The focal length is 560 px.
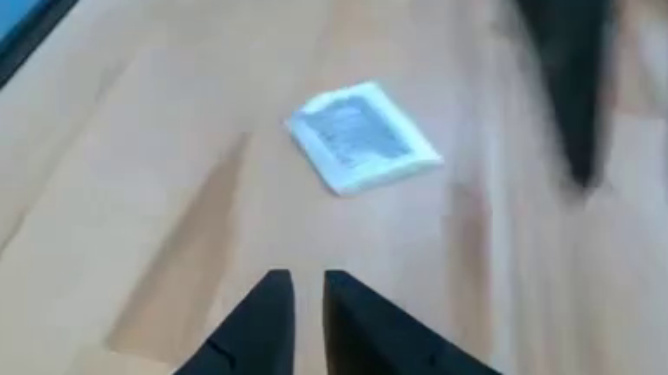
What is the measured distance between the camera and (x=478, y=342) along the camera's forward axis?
19.4 cm

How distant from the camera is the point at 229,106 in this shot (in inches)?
10.22

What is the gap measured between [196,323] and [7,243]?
0.079m

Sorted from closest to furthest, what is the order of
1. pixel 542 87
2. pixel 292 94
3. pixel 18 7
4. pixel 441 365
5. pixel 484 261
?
pixel 441 365, pixel 542 87, pixel 484 261, pixel 292 94, pixel 18 7

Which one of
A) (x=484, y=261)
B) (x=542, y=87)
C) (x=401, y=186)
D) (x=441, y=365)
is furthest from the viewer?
(x=401, y=186)

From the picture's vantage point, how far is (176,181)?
0.225m

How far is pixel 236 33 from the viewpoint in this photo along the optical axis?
299 mm

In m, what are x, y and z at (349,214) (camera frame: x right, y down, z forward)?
(0.005, 0.011, 0.224)

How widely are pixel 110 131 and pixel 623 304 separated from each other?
0.213m

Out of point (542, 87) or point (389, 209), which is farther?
point (389, 209)

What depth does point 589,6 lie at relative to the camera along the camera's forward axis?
130 mm

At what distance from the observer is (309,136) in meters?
0.252

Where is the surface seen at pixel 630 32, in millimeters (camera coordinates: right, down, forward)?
(165, -87, 341)

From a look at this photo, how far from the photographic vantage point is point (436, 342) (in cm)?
7.6

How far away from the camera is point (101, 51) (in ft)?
0.910

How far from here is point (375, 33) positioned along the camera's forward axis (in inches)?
12.31

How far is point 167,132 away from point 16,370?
11.7 centimetres

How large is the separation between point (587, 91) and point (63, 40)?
250 millimetres

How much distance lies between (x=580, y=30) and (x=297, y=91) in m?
0.159

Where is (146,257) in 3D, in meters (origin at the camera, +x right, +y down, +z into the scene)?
(-0.068, 0.026, 0.198)

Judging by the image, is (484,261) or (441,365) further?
(484,261)

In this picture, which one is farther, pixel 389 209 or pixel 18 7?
pixel 18 7

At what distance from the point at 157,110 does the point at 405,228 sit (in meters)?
0.123
